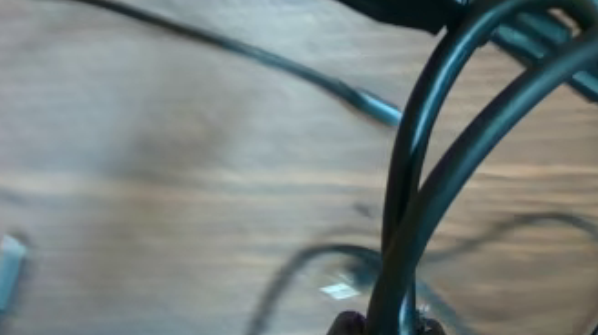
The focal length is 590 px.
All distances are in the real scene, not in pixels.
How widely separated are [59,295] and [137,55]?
0.114 meters

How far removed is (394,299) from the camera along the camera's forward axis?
77 millimetres

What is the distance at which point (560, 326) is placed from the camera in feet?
1.109

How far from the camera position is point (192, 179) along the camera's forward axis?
0.972 ft

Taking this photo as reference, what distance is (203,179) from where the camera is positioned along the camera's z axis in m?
0.297

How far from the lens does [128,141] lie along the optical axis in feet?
0.952

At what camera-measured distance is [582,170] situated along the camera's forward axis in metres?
0.334

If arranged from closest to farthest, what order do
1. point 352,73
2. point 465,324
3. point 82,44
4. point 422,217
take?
1. point 422,217
2. point 82,44
3. point 352,73
4. point 465,324

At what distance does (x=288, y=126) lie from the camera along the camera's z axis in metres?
0.302

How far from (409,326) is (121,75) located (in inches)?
9.38

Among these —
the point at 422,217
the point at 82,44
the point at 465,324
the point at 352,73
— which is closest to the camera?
the point at 422,217

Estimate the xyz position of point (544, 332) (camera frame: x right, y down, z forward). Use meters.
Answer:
(0.144, 0.098, 0.336)

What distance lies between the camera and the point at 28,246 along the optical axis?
28.6 centimetres

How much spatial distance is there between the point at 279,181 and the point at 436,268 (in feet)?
0.325

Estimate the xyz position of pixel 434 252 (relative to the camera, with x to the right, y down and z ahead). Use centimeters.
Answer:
(7.5, 4.7, 32.0)

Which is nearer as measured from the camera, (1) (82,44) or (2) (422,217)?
(2) (422,217)

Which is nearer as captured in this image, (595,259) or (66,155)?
(66,155)

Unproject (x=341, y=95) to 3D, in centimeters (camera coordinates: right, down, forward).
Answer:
(2.3, -3.7, 30.6)

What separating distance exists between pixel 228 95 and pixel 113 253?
0.296ft

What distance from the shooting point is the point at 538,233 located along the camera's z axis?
331 mm

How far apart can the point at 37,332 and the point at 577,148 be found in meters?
0.295

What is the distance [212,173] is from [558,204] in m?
0.198

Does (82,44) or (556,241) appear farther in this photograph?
(556,241)
